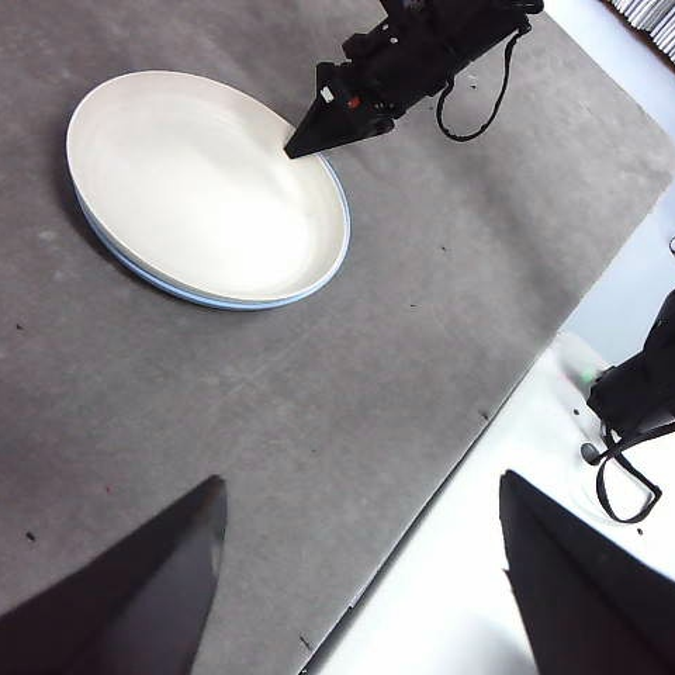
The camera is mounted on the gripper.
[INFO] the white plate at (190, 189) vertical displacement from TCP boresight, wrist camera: up by 0.8 centimeters
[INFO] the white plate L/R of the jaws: left
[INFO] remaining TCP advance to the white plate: 38.3 centimeters
